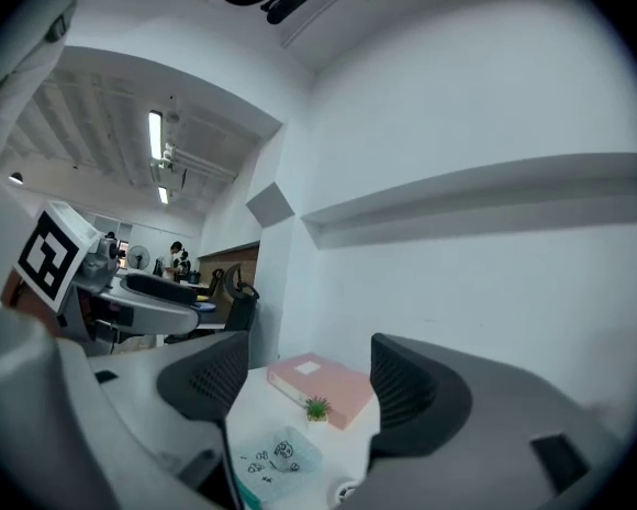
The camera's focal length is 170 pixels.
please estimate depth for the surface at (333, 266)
Approx. 85.0 centimetres
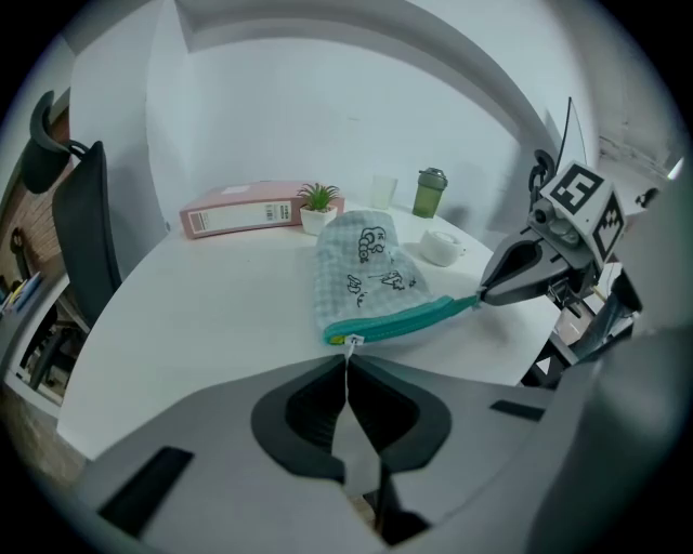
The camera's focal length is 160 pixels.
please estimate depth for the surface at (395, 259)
Approx. 20.4 centimetres
